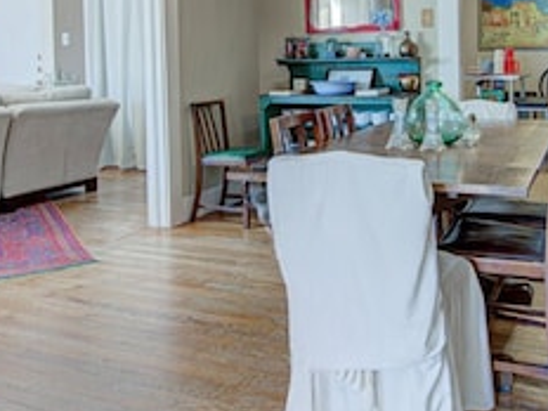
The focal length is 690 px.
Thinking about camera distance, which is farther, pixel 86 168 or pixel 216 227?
pixel 86 168

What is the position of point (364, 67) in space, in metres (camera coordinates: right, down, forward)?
(0.68, -1.03, 5.00)

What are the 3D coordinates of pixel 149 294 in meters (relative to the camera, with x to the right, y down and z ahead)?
(-0.57, 0.40, 3.34)

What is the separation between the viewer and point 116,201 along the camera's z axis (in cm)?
551

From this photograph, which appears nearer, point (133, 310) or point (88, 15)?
point (133, 310)

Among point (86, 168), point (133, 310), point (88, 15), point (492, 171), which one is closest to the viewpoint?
point (492, 171)

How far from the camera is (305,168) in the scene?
1.70 metres

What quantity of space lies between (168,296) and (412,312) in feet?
5.89

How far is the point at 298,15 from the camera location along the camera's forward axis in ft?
17.5

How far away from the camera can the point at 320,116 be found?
2.98m

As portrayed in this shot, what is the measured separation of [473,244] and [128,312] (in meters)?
1.56

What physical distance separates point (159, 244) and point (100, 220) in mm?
832

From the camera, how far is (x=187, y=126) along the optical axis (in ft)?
15.7

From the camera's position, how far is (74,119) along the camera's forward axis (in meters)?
5.26

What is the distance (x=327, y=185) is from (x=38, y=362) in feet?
4.85

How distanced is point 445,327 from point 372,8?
3.75m

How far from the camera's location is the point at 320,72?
524 centimetres

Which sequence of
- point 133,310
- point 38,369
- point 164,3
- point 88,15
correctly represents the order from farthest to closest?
point 88,15 > point 164,3 > point 133,310 > point 38,369

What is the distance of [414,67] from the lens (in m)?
4.86

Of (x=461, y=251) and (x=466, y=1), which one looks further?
(x=466, y=1)

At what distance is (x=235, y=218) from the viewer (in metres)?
4.86

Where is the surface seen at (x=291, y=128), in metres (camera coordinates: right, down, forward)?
(0.08, -0.31, 2.73)

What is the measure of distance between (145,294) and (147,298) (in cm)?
7
